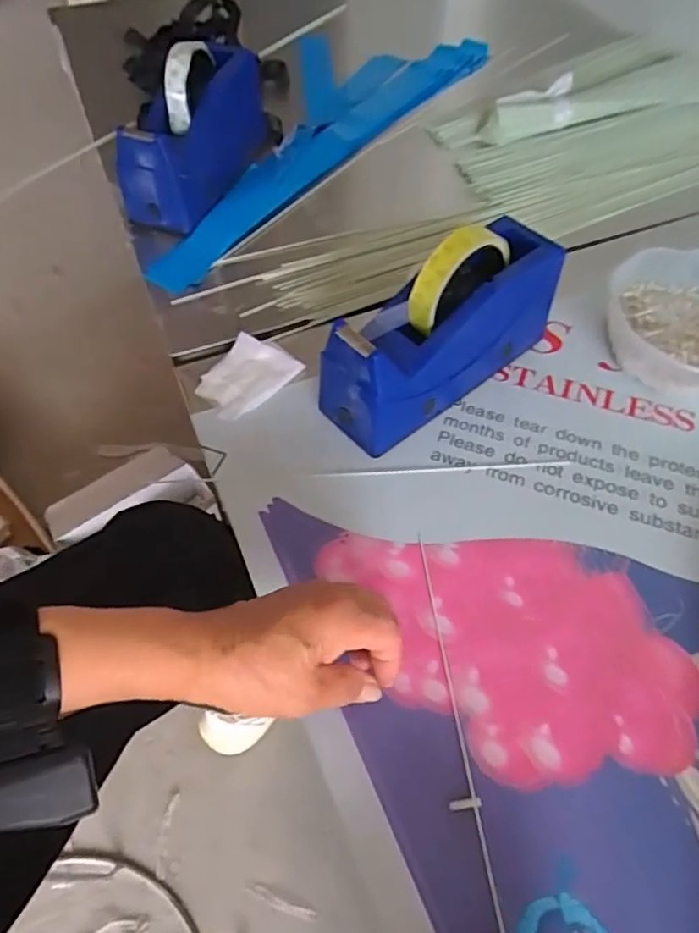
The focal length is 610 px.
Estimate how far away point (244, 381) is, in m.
0.508
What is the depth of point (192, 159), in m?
0.580
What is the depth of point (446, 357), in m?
0.434
